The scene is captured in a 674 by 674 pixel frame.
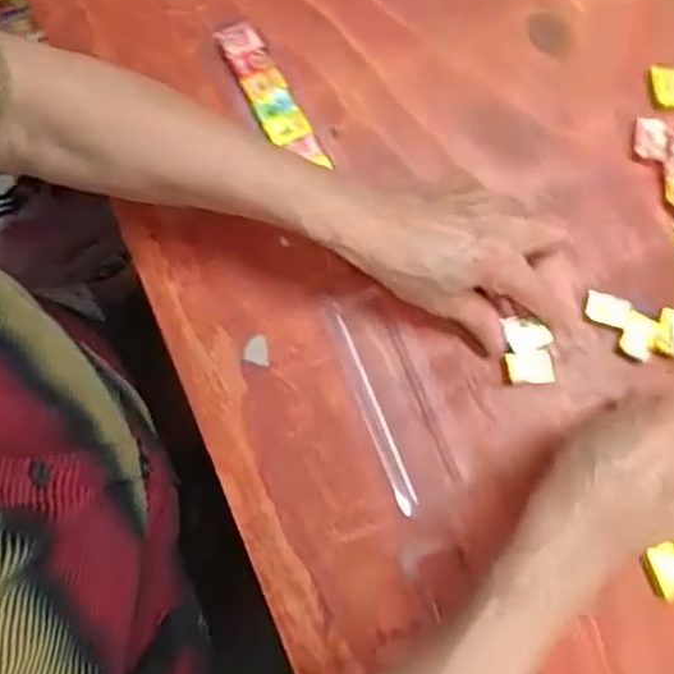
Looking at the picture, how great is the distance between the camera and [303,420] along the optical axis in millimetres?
437

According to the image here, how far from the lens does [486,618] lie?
1.111 feet

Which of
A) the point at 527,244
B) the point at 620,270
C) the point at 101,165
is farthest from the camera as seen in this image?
the point at 620,270

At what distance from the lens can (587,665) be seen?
0.428 metres

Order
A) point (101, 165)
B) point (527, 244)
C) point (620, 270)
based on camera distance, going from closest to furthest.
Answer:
point (101, 165)
point (527, 244)
point (620, 270)

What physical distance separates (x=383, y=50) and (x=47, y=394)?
1.020 feet

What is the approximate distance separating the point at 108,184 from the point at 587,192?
0.298 m

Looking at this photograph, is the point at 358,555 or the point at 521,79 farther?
the point at 521,79

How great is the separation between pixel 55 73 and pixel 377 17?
0.239 metres

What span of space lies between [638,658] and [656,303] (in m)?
0.201

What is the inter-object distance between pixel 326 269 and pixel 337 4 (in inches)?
7.52

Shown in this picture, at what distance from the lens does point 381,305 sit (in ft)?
1.477

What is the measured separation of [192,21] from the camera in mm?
474

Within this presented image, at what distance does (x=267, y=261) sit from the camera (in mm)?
454

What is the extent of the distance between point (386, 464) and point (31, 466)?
19.5cm

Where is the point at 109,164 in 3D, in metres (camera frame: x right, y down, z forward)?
(-0.119, -0.090, 0.375)

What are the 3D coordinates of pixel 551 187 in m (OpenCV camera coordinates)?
(0.137, -0.096, 0.479)

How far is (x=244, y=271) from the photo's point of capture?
1.486ft

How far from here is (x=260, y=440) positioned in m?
0.436

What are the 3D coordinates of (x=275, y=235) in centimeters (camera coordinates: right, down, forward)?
(-3.8, -6.3, 45.5)

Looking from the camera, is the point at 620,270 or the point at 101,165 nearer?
the point at 101,165

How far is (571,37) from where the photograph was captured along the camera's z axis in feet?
1.644
